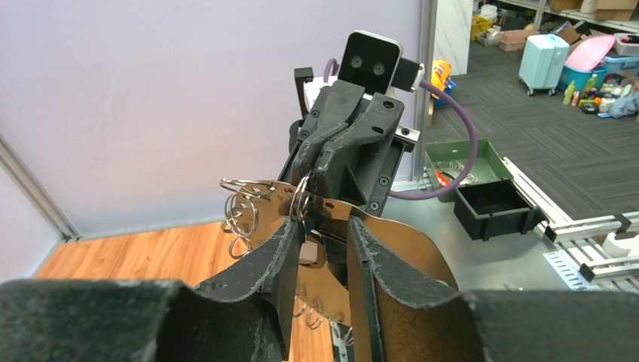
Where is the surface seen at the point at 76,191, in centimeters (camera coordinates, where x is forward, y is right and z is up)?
(86.4, -66.8, -1.9)

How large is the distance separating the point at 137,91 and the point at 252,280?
805 millimetres

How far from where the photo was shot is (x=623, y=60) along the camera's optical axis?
9.298 ft

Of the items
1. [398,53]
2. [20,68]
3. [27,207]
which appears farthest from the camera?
[27,207]

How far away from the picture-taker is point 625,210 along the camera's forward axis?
6.094 feet

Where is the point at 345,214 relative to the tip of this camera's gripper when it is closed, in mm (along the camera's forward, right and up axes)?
(5, 11, 3)

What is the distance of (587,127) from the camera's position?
2619 millimetres

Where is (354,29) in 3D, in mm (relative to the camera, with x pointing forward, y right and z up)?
(704, 63, 336)

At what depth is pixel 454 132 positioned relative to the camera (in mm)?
2765

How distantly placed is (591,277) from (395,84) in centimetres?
63.4

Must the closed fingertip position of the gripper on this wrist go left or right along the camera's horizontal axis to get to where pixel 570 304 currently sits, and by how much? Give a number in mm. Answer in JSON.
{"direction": "right", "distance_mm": 27}

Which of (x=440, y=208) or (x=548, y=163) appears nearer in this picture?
(x=440, y=208)

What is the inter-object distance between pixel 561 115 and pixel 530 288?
2.857 meters

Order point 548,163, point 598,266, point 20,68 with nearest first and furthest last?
point 598,266
point 20,68
point 548,163

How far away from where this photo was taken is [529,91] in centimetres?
321.5

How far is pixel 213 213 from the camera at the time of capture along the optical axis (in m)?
0.954

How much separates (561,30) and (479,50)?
3.646 feet

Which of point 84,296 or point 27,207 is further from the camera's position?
point 27,207

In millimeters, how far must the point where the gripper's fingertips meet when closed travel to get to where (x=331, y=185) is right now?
18

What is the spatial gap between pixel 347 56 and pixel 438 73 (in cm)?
305.5

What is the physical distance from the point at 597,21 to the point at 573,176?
2507 millimetres

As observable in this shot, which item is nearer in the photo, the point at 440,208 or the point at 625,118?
the point at 440,208

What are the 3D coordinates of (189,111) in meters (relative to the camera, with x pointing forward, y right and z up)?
(0.771, -0.323, 0.173)

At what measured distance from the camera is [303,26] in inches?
27.19

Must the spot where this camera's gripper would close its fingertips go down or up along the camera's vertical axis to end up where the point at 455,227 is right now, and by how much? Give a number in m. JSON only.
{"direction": "down", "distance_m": 0.086}

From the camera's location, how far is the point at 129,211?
36.16 inches

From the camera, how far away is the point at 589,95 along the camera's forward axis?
2.924m
